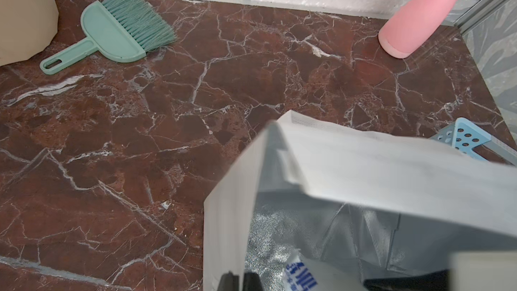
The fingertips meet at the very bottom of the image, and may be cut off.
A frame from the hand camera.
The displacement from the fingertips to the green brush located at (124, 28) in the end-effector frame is 19.0 cm to the left, 7.7 cm up and 37.2 cm forward.
